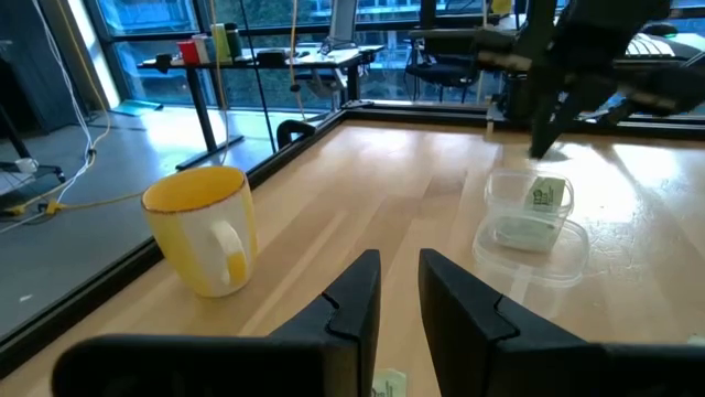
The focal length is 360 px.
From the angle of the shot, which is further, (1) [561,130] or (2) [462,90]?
(2) [462,90]

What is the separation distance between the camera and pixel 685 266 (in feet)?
1.09

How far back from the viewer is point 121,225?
2.07 meters

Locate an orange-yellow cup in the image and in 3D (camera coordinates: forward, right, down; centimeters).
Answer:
(204,225), at (27.7, -11.8, 1.8)

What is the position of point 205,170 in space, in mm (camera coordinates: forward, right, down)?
(327, -138, -29)

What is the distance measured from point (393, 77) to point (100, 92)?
127.27 inches

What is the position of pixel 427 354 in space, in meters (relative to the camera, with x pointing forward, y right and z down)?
(0.262, 0.053, 0.112)

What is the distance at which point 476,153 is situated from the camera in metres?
0.59

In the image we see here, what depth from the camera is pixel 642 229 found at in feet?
1.26

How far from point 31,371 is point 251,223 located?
19.2 cm

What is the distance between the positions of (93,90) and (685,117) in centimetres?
485.4

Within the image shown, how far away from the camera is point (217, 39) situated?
207.4 centimetres

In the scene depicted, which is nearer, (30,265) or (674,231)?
(674,231)

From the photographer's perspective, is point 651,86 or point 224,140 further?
point 224,140

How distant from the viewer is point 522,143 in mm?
616

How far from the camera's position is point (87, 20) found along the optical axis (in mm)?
3656

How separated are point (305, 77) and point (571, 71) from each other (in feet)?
7.09

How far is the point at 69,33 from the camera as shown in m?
3.56
